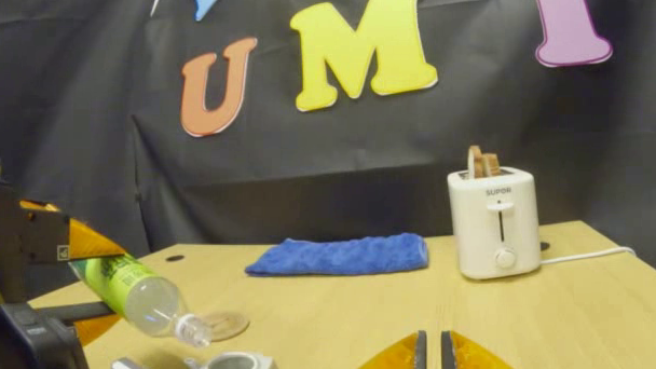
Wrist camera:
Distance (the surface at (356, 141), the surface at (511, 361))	0.611 metres
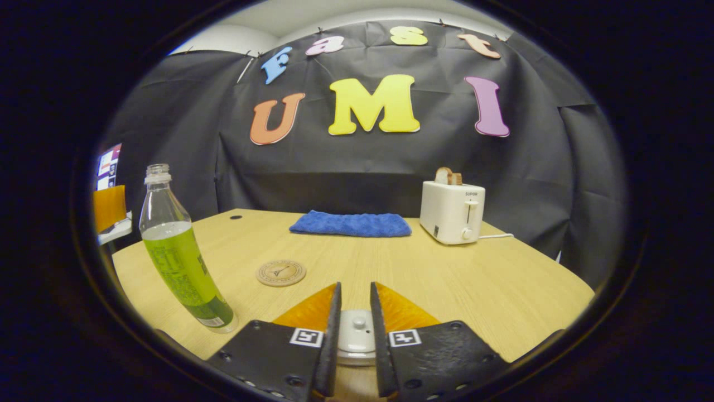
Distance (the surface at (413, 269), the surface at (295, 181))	0.598 metres
